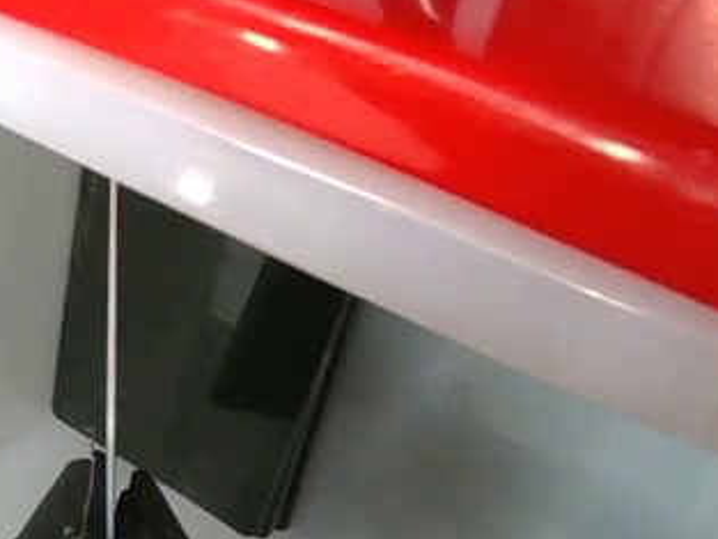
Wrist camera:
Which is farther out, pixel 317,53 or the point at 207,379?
the point at 207,379
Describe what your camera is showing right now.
A large glossy red and white object fills the top of the view, partly covering a dark, flat, round-cornered item on a pale grey surface, with a thin pale strip upright between black gripper fingers.
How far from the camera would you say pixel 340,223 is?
85 mm
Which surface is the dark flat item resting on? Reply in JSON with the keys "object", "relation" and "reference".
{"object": "dark flat item", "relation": "on", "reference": "pale grey surface"}
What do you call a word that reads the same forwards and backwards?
A palindrome
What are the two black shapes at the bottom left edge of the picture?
Your gripper's fingers
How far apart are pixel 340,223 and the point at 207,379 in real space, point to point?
104 mm
